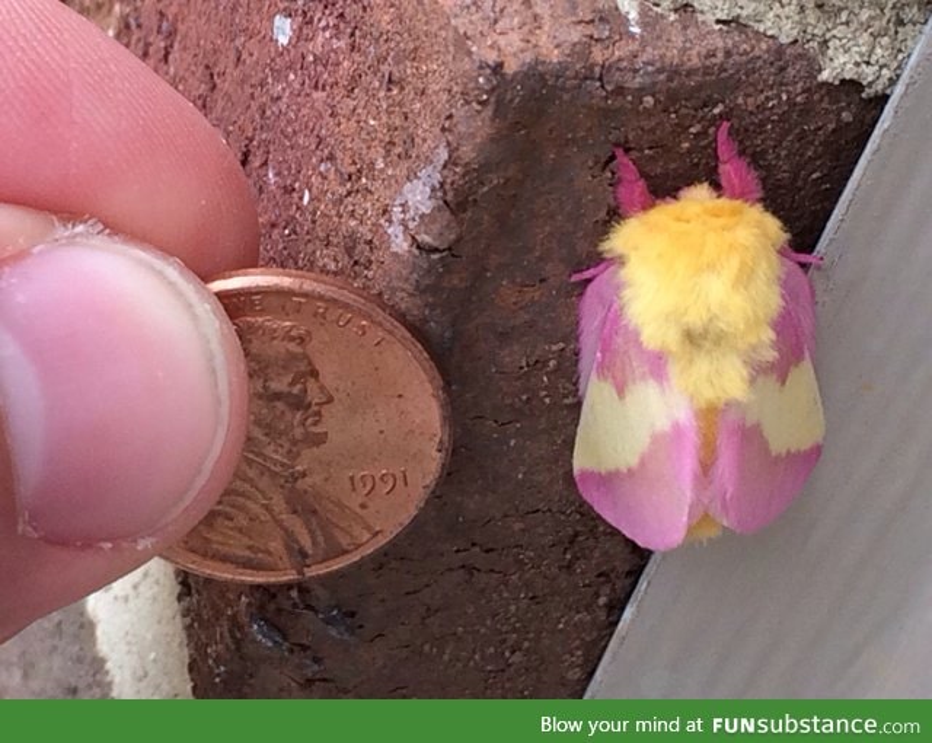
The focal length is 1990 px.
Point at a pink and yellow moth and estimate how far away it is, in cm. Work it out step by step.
Position in the image: (695, 362)
Edge pixels: (689, 539), (724, 123)
Apparent size = √((724 − 689)² + (539 − 123)²) = 417 px
Physical size ≈ 2.4 cm
Distance from the camera = focal length × physical size ÷ apparent size = 1990 × 2.4 ÷ 417 = 11.5 cm
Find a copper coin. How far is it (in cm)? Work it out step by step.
Position in the image: (319, 433)
Edge pixels: (290, 579), (348, 287)
Apparent size = √((348 − 290)² + (579 − 287)²) = 298 px
Physical size ≈ 1.8 cm
Distance from the camera = focal length × physical size ÷ apparent size = 1990 × 1.8 ÷ 298 = 12.0 cm
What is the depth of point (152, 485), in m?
0.11
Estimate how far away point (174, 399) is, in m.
0.11
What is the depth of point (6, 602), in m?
0.11
